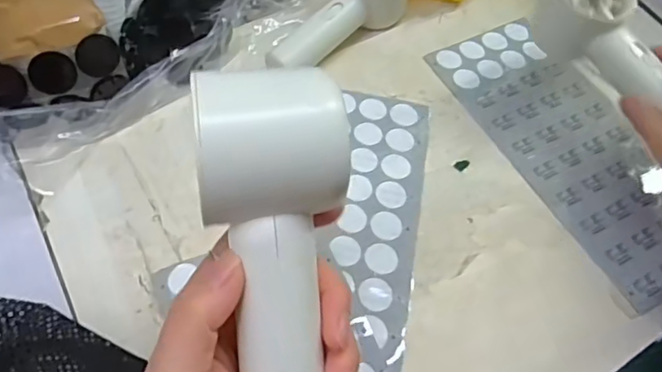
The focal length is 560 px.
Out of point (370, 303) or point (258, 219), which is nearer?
point (258, 219)

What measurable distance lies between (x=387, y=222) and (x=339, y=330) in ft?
0.60

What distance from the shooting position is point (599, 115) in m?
0.45

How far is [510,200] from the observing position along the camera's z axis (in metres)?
0.41

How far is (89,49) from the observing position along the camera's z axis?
0.38 m

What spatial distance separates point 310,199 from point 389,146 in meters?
0.23

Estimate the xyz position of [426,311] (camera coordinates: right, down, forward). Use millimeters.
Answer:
(60, 78, 366)

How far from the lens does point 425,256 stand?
386 millimetres

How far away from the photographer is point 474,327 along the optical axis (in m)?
0.36

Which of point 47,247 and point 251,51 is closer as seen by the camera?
point 47,247

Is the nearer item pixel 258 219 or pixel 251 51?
pixel 258 219

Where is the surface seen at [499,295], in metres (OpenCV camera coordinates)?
(0.109, 0.070, 0.374)

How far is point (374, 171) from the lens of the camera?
0.41 m

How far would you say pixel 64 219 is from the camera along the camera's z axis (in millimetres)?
383

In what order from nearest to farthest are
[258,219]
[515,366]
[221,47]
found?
[258,219] < [515,366] < [221,47]

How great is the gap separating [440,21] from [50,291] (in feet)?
1.24

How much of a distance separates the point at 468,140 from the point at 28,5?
333 mm

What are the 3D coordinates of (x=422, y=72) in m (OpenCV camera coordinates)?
(0.077, -0.096, 0.465)

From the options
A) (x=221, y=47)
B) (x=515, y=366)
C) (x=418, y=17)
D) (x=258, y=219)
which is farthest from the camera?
(x=418, y=17)

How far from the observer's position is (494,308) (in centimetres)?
37.0

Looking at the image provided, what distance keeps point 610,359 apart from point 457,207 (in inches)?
5.05

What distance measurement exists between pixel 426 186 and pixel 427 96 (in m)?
0.08

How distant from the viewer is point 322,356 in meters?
0.22
